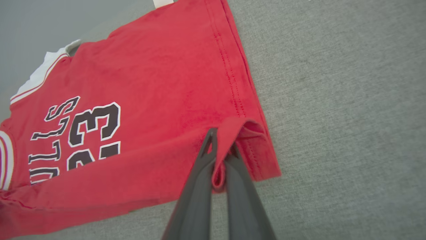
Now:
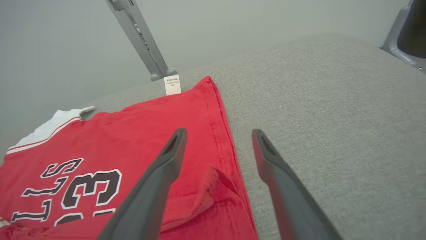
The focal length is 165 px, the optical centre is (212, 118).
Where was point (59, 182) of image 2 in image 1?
[63, 123]
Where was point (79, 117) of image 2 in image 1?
[66, 54]
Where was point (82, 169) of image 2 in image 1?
[80, 107]
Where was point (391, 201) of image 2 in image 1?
out of view
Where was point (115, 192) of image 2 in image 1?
[117, 125]
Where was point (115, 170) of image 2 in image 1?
[113, 104]
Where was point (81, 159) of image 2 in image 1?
[78, 97]
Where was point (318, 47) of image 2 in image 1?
out of view
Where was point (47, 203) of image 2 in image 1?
[56, 144]
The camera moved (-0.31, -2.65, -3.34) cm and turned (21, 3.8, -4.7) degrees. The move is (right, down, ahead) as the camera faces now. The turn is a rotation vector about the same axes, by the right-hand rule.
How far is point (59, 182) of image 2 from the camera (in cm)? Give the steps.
Same point in image 1: (63, 123)
Lens distortion: too large to triangulate
Depth by eye ≈ 22.0 cm
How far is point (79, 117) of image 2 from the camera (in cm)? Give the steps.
Same point in image 1: (66, 54)
Lens distortion: too large to triangulate
Depth by eye ≈ 30.7 cm
